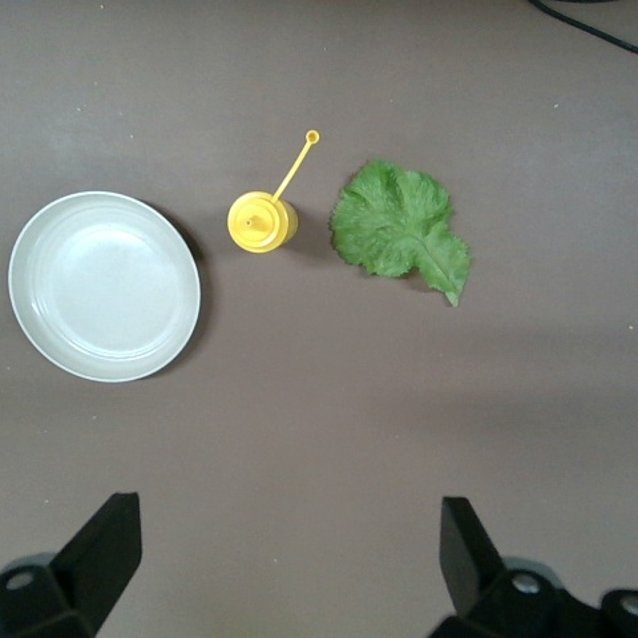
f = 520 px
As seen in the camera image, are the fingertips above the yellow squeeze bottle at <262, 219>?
no
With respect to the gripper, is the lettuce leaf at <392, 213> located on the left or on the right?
right
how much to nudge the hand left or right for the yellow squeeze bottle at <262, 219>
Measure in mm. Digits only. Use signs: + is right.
-37
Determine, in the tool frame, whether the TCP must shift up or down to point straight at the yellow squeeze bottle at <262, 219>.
up
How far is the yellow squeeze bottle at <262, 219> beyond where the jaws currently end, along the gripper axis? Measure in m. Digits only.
0.241
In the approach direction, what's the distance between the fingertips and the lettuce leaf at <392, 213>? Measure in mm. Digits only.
378
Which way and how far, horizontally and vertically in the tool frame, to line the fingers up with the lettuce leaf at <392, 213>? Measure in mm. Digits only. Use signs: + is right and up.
(79, 127)
